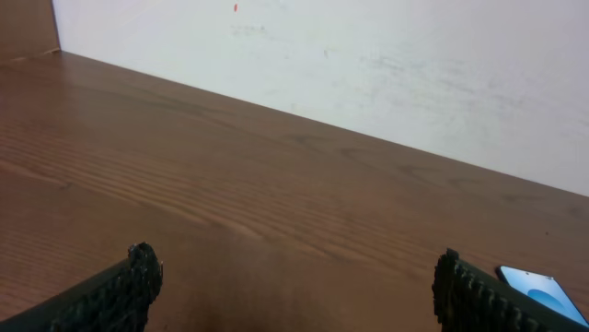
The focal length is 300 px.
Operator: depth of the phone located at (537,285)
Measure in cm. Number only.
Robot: 35.0
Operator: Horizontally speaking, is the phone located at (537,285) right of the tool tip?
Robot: Yes.
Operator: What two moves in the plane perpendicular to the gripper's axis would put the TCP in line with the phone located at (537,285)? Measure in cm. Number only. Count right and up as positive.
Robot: (28.5, -20.8)
